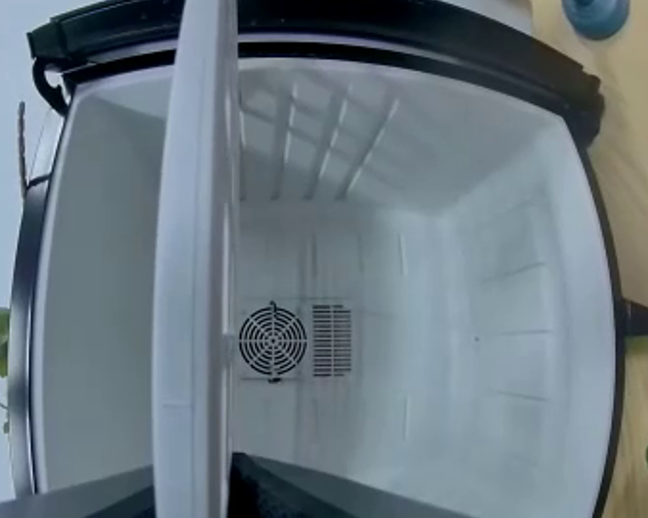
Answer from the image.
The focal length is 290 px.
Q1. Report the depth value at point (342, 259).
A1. About 396 millimetres.

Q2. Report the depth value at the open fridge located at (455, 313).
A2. About 420 millimetres.

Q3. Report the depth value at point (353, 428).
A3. About 346 millimetres.

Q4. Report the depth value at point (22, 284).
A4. About 106 millimetres.

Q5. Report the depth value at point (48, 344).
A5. About 106 millimetres.

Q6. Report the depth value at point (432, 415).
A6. About 378 millimetres.

